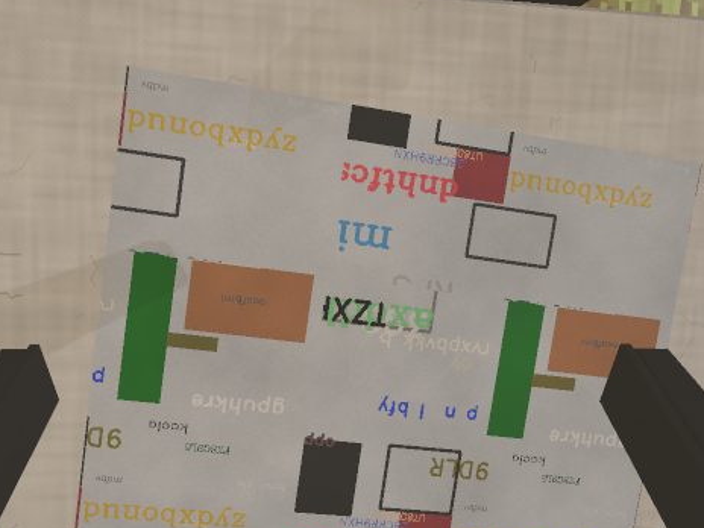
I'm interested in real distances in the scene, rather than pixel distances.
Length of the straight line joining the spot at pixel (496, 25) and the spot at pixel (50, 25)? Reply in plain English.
That's roughly 5.9 inches.
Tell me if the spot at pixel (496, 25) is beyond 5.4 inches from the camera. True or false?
true
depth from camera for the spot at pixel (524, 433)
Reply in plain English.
I'd say 8.9 inches.
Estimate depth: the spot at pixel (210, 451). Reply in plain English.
Looks like 8.0 inches.
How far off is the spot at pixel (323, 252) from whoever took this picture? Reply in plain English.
Roughly 8.1 inches.
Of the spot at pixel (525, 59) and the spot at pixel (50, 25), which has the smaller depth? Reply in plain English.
The spot at pixel (50, 25) sits closer.
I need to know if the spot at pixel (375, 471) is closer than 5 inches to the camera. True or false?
false
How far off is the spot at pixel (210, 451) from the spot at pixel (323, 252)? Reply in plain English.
They're about 3.2 inches apart.
